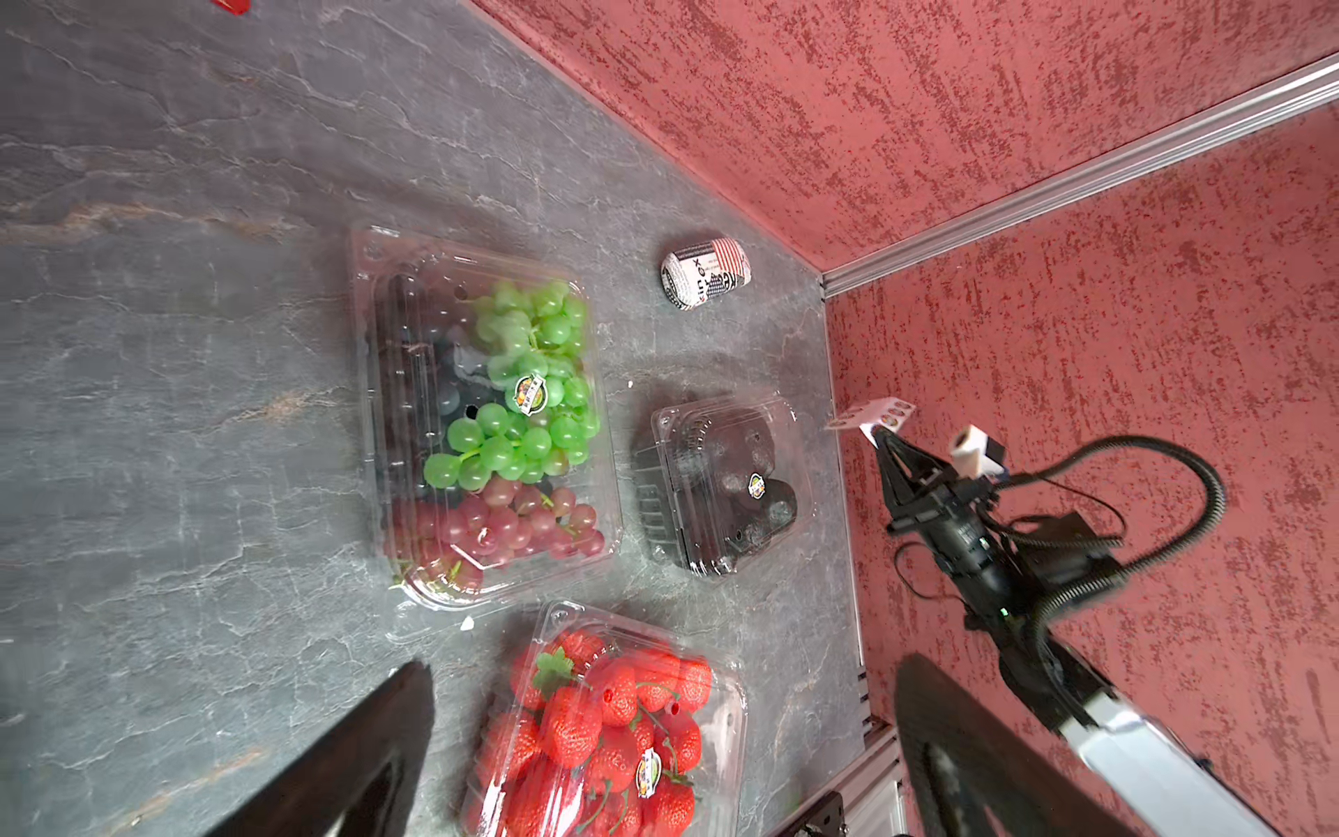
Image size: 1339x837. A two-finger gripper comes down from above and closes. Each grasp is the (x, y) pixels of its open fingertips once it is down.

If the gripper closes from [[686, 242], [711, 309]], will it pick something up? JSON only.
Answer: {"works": true}

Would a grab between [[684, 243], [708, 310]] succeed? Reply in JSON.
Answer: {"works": true}

